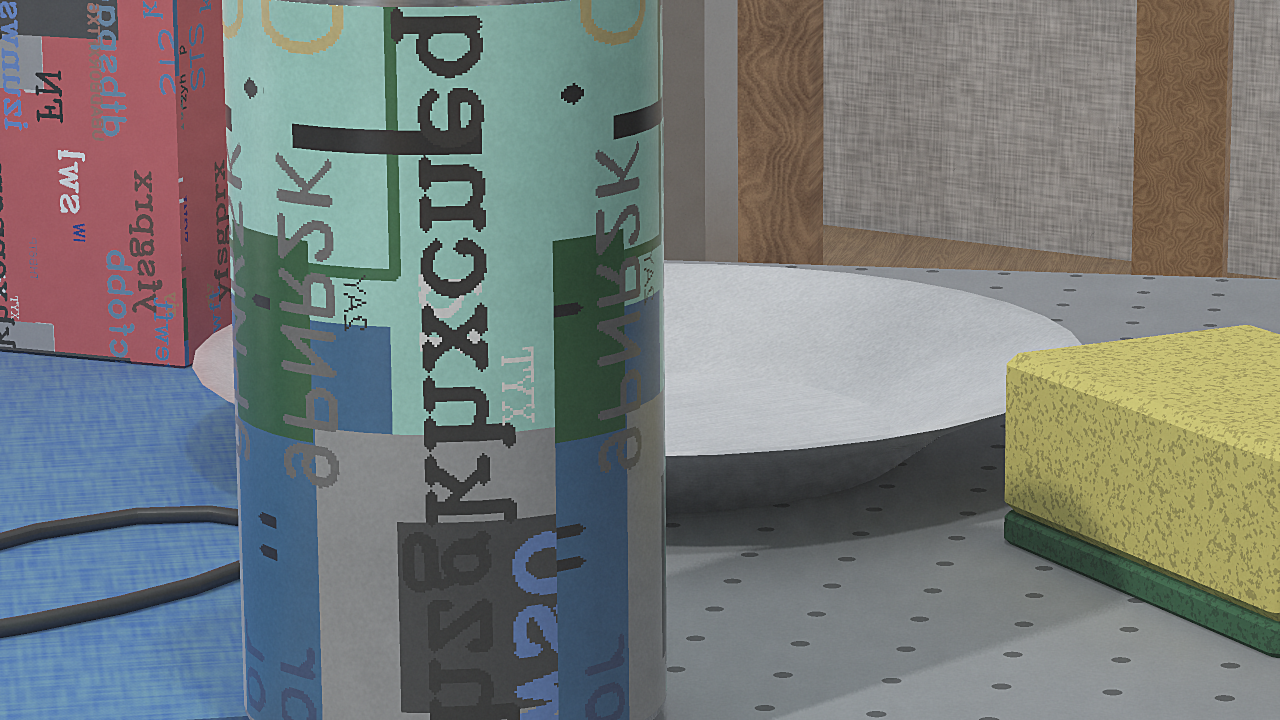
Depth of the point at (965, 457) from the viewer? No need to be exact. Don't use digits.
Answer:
Seven hundred sixty-seven millimetres.
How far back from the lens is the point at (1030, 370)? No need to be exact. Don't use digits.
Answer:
Six hundred eighty-eight millimetres.
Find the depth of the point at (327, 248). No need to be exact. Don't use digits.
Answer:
Five hundred fifty-three millimetres.
